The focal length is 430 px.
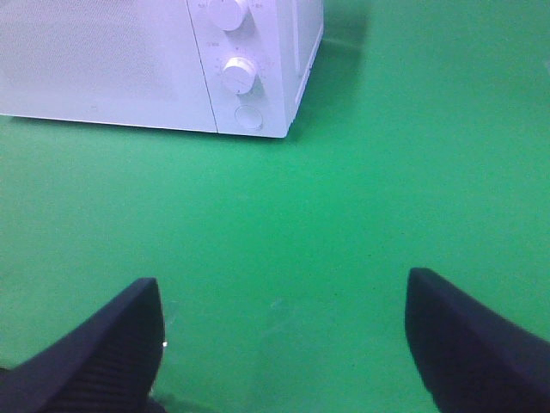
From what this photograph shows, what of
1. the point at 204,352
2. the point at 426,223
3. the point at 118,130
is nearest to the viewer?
the point at 204,352

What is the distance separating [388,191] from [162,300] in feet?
0.886

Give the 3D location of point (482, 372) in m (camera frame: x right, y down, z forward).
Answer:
(0.039, 0.034, 0.081)

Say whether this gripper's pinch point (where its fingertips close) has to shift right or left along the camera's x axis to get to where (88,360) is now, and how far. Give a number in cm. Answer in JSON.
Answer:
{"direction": "left", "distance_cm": 3.6}

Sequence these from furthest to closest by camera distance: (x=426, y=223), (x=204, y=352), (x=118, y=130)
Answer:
(x=118, y=130) → (x=426, y=223) → (x=204, y=352)

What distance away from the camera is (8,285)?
0.433 m

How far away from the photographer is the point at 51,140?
0.584m

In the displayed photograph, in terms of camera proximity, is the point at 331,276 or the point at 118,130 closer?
the point at 331,276

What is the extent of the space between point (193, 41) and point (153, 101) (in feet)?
0.358

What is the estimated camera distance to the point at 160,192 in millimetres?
507

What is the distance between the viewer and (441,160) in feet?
1.709

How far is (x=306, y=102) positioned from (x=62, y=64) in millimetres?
315

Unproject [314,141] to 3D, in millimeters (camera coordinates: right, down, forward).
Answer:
(50, -63, 556)

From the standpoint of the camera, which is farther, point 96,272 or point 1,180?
point 1,180

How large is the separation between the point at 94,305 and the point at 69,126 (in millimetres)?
580

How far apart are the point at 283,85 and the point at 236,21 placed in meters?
0.092

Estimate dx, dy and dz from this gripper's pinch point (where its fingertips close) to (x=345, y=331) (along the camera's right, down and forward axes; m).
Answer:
(0.062, 0.093, 0.260)

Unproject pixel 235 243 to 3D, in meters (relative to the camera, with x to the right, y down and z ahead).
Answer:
(-0.043, 0.055, 0.451)

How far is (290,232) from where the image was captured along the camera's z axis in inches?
17.97

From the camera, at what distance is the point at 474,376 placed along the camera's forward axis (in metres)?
0.084

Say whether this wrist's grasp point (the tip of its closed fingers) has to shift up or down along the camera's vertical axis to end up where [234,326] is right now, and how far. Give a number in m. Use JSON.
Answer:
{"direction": "down", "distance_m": 0.091}

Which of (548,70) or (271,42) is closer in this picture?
(271,42)

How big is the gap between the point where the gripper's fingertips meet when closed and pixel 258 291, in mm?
298

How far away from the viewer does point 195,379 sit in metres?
0.360

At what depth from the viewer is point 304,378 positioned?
355 mm

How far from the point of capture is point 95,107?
1.845 ft

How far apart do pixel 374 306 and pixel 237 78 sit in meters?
0.272
